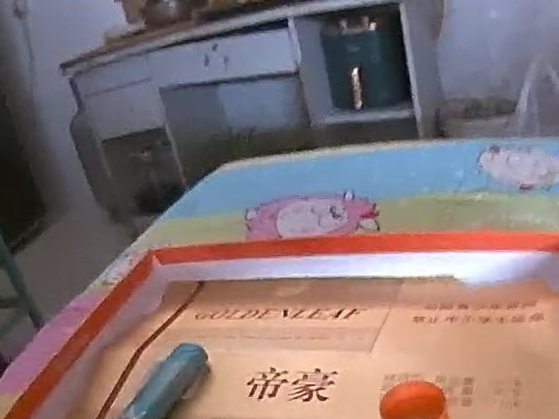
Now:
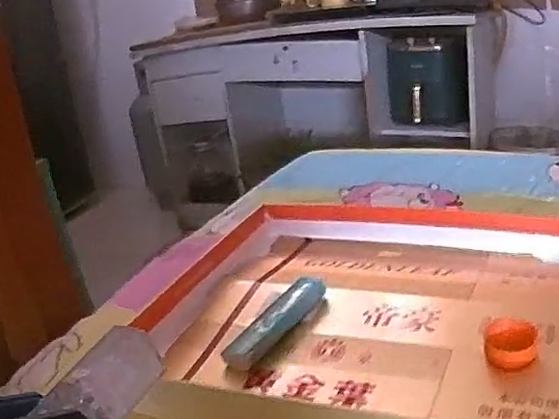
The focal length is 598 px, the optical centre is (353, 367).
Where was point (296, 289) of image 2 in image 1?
[174, 359]
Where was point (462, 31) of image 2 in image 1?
[395, 7]
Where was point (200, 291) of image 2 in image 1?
[82, 364]
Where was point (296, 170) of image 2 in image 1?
[201, 193]
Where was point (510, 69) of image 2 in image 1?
[451, 40]
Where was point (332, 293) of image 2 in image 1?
[216, 359]
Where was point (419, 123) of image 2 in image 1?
[361, 107]
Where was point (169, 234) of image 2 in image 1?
[122, 249]
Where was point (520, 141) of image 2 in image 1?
[470, 113]
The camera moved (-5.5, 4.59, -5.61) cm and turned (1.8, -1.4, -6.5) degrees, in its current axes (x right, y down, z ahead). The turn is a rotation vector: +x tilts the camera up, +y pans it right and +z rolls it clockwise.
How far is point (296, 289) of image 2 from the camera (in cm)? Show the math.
In image 1: (174, 359)
Lens distortion: too large to triangulate
Depth ≈ 38.5 cm
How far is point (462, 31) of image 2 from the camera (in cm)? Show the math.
In image 1: (395, 7)
Lens distortion: too large to triangulate
Depth ≈ 151.7 cm
